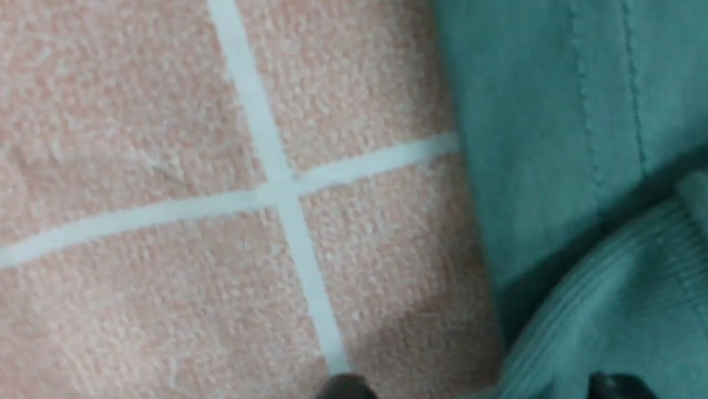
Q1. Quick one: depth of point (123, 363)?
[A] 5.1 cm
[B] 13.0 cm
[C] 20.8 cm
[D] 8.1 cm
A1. [B]

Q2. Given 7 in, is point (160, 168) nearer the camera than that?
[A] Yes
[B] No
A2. [A]

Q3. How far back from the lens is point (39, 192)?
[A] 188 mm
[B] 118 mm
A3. [B]

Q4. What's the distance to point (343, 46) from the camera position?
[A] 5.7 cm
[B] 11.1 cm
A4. [B]

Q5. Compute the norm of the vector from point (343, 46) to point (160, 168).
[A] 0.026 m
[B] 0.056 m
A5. [A]

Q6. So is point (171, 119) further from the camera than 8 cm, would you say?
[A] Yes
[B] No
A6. [A]

